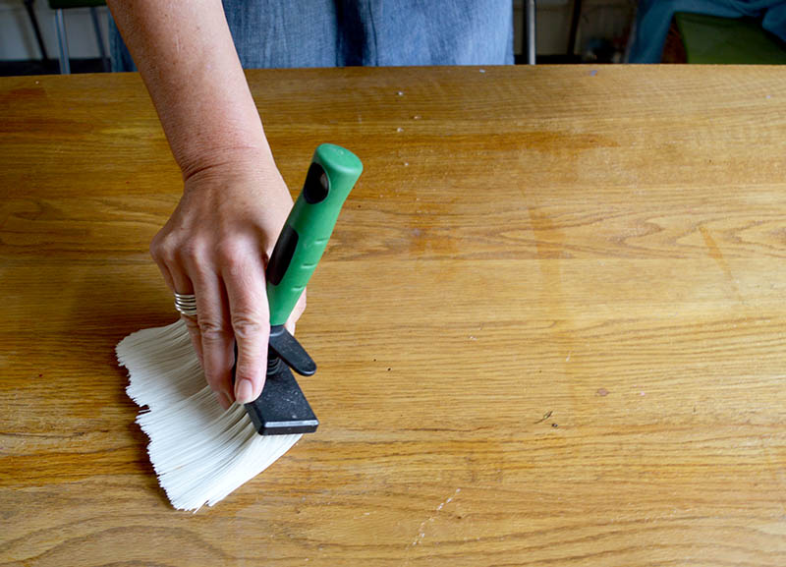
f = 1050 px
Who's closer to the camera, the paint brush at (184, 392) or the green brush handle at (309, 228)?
The green brush handle
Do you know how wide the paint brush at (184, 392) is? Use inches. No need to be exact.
5 in
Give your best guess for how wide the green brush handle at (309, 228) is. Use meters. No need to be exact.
0.03 m
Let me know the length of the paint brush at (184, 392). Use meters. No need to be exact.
0.26 m
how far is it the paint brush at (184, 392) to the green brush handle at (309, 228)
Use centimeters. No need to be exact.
19 cm
